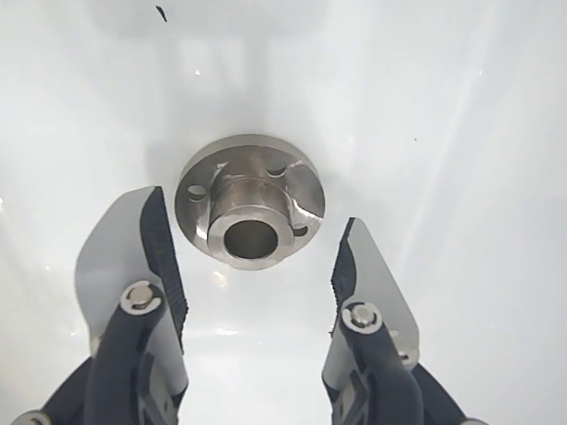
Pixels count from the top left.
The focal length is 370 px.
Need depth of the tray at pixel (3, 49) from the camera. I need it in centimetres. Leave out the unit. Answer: 10.6
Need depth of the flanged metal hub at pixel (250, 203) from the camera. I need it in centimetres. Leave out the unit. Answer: 12.3
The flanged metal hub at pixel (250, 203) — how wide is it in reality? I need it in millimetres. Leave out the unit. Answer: 54
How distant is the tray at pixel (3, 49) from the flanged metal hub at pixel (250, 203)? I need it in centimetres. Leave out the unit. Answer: 8.9
